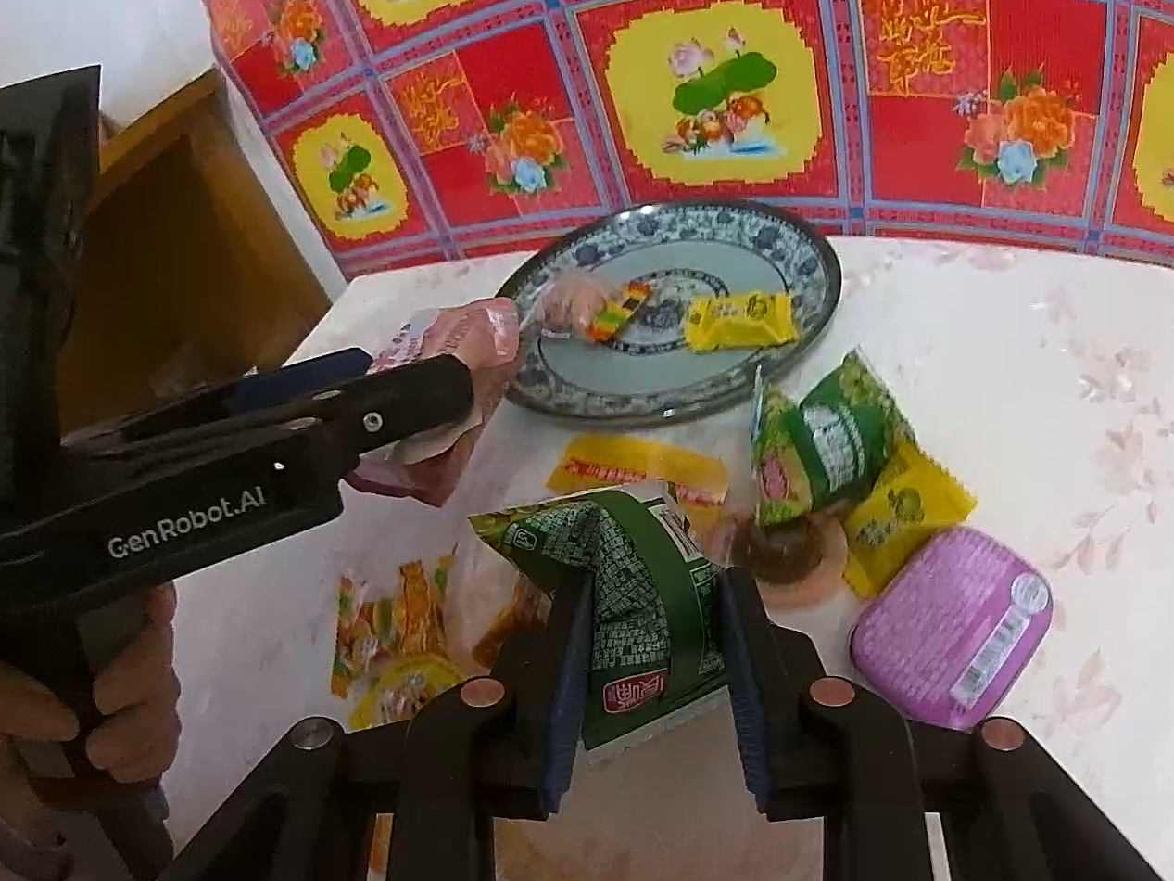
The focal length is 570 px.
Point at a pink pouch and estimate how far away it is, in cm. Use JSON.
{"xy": [961, 619], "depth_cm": 13.4}
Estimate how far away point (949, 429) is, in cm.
19.4
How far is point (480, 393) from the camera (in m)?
0.168
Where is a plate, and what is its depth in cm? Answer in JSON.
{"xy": [687, 251], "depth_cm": 30.3}
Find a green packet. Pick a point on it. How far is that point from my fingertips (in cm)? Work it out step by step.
Where the fingertips would meet: pixel (666, 593), depth ~ 12.9 cm
Green packet: pixel (657, 654), depth ~ 10.6 cm
Forward = object depth - fingertip depth = 10.6 - 12.9 = -2.3 cm
Right of the fingertips ~ -0.2 cm
Down from the fingertips ~ 0.6 cm
Total distance = sqrt(forward**2 + right**2 + down**2) = sqrt((-2.3)**2 + (-0.2)**2 + 0.6**2) = 2.4 cm
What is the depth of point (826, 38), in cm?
22.2
